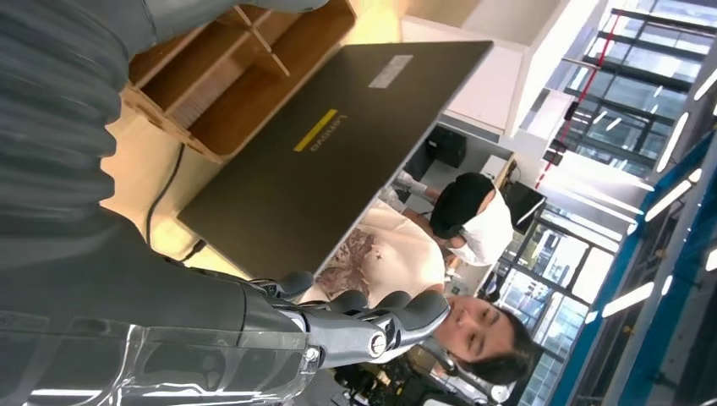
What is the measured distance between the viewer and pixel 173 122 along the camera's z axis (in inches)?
11.14

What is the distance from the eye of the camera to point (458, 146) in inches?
122.09

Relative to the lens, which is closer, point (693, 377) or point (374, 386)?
point (374, 386)

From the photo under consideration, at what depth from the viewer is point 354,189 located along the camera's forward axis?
35.2 centimetres

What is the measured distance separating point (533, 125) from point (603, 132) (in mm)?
1552

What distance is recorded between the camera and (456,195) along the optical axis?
85.44 inches

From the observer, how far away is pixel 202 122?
345 millimetres

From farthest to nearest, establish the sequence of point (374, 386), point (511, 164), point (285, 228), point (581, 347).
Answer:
point (581, 347) > point (511, 164) > point (374, 386) > point (285, 228)

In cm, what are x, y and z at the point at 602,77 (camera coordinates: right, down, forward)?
(405.5, -215.8, 597.3)

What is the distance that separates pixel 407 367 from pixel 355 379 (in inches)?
12.54

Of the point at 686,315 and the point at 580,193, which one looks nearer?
the point at 686,315

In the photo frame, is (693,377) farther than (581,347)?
No

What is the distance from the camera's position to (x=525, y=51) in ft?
1.908

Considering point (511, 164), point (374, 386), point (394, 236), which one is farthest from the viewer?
point (511, 164)

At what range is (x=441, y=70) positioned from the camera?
41.7 cm

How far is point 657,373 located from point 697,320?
63.5 centimetres

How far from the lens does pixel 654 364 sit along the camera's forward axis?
3.551 m

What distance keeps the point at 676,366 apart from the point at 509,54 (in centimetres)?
425.9

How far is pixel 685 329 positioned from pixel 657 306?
28.4cm

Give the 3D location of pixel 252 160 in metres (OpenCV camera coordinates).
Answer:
(-0.134, -0.061, 0.466)

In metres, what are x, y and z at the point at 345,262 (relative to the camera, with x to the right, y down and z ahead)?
(-0.034, 0.155, 1.032)

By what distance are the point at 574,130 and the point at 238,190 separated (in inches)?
275.64

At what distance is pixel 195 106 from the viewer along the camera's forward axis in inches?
13.58
